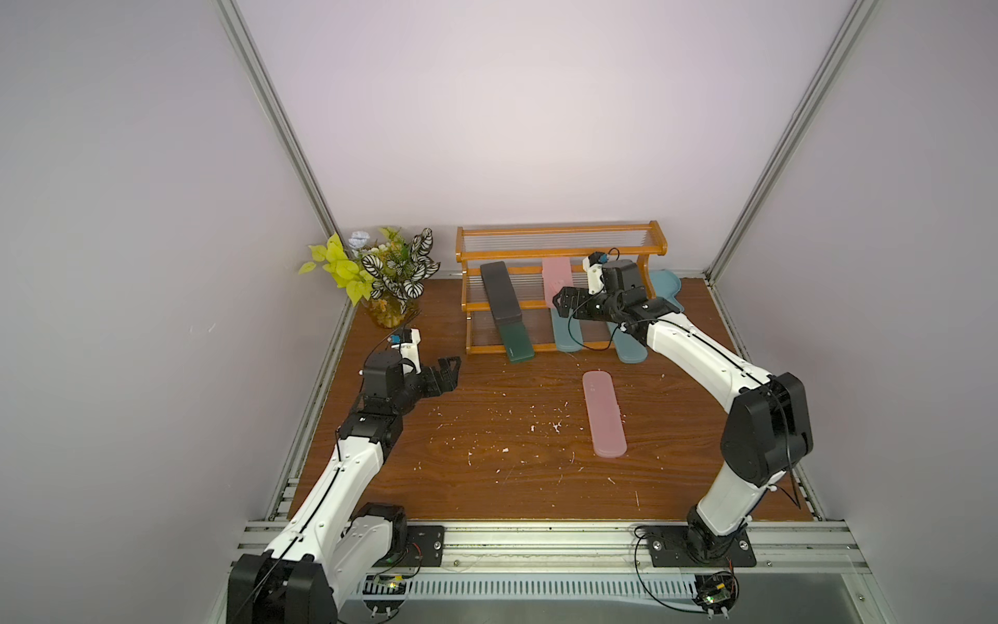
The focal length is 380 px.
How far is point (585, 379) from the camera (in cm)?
98.0
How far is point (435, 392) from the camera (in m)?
0.739
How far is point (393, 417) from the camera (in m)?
0.617
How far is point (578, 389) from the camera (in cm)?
97.4
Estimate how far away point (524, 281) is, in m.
0.981
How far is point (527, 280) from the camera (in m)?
0.983
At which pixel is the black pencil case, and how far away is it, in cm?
(506, 307), 94.2 cm
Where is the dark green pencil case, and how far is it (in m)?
(518, 345), 1.030 m
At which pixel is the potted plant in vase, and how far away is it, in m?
(383, 275), 0.880 m
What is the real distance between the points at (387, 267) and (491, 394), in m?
0.408
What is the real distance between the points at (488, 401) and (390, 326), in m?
0.382
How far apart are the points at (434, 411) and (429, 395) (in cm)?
21.3
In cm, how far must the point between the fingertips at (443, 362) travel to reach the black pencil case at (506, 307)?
21.2
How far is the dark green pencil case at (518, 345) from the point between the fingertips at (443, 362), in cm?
25.9
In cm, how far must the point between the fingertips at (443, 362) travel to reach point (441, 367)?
9.1
